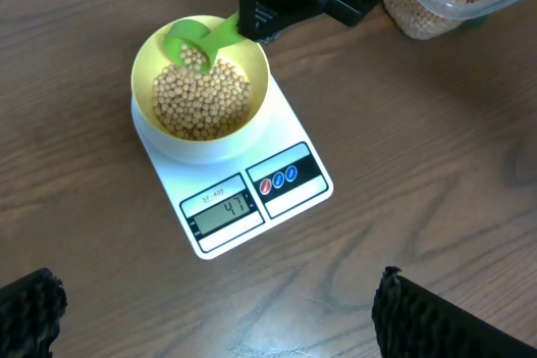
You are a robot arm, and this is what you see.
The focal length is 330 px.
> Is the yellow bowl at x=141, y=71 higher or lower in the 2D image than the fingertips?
Higher.
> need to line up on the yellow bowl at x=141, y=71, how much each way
Left 7.2 cm, up 2.6 cm.
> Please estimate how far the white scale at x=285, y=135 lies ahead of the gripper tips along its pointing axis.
24.9 cm.
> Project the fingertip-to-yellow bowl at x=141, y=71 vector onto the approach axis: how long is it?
23.5 cm.
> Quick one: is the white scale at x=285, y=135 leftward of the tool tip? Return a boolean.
False
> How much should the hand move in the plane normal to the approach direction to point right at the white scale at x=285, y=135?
Right 6.5 cm, down 3.7 cm.
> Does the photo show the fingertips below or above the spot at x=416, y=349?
Above.
